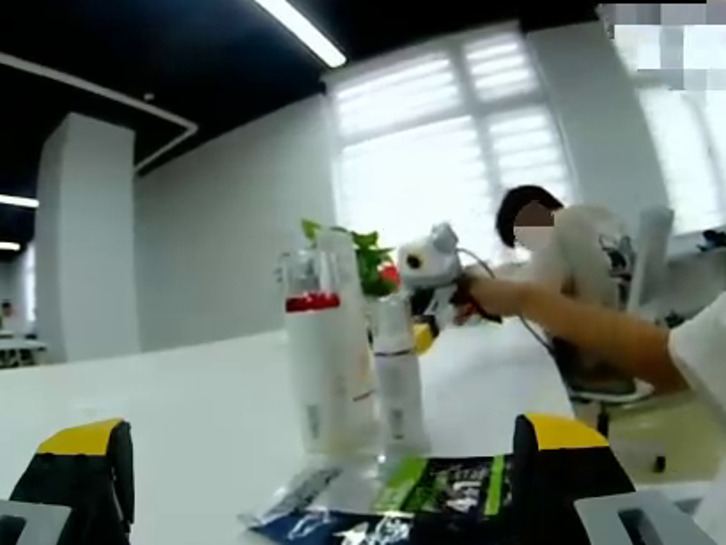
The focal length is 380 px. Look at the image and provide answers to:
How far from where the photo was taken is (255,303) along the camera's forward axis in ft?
9.86

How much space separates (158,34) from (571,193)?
10.245 ft

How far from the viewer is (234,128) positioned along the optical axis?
10.451 feet

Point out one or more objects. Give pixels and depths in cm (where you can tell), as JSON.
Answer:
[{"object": "smaller bottle", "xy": [399, 381], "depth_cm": 26.5}, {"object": "red band", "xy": [312, 305]}, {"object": "green plant", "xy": [360, 257]}]

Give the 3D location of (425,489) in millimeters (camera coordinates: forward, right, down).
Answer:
(199, 42, 131)

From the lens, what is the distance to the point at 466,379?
0.46 meters

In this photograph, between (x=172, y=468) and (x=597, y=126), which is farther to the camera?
(x=597, y=126)

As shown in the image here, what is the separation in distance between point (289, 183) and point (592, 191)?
89.94 inches

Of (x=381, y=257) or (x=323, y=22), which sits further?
(x=323, y=22)

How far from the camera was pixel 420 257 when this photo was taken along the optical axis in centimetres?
49.5

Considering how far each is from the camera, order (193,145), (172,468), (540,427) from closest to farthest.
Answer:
(540,427), (172,468), (193,145)

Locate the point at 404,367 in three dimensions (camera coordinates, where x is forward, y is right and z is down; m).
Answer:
(0.265, 0.031, 0.068)

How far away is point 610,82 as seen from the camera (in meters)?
2.00

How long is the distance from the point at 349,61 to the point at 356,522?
10.478 ft

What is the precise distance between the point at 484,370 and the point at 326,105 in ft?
9.27

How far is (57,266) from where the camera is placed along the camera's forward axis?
205.7 centimetres

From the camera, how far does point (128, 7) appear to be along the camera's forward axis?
5.467 ft

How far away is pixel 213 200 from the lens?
323.0 centimetres
